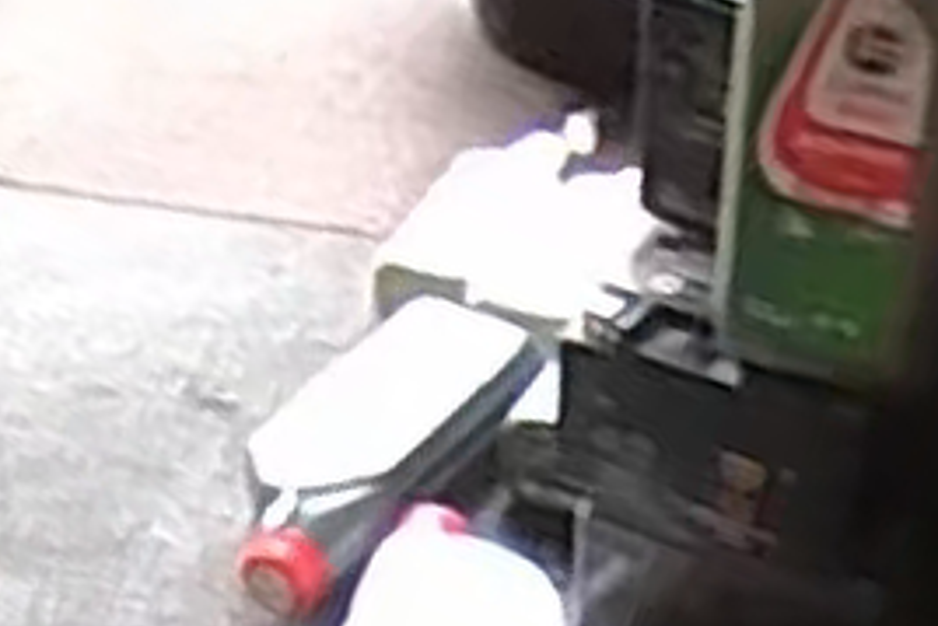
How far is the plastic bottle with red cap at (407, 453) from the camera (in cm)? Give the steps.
Edge pixels: (241, 586), (515, 322)
Real size ≈ 20.9 cm
Size in pixels = √((515 - 241)² + (586 - 322)²) = 380 px
Focal length ≈ 2250 px
Depth = focal length · real size / size in pixels = 2250 · 20.9 / 380 = 123.8 cm
